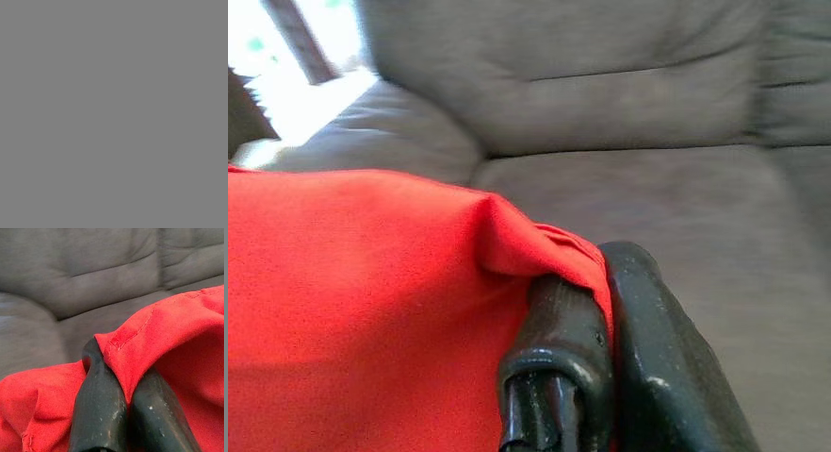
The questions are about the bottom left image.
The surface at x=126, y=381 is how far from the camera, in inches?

Close to 2.4 inches.

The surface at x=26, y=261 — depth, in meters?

0.521 meters.

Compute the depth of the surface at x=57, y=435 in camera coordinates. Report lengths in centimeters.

The depth is 7.2 centimeters.

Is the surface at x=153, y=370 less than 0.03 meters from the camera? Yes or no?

no

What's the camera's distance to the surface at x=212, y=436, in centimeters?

The camera is 9.1 centimeters from the surface at x=212, y=436.

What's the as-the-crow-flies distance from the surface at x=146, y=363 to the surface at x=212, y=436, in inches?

About 2.4 inches apart.

